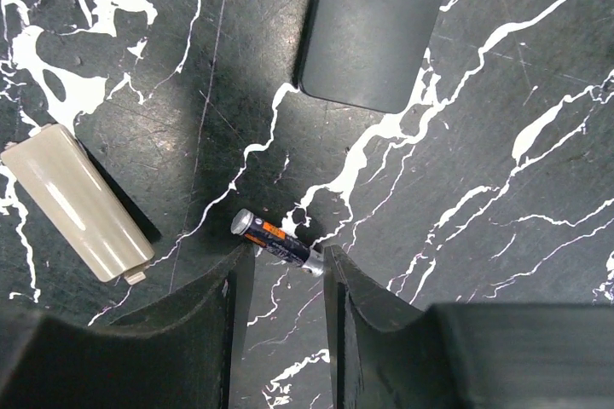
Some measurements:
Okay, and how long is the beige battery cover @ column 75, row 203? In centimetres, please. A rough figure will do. I make the beige battery cover @ column 75, row 203 about 6 cm.
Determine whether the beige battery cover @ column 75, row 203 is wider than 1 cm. yes
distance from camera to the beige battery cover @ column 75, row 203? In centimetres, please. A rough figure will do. Depth: 13 cm.
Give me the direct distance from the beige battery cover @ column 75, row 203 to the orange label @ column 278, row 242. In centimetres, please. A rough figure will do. Straight line: 7 cm.
